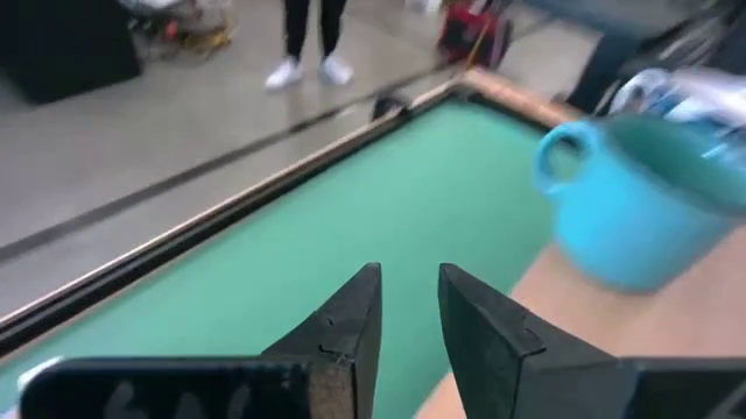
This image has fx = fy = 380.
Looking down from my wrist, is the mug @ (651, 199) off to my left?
No.
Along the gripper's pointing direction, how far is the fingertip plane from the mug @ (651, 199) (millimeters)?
117mm.
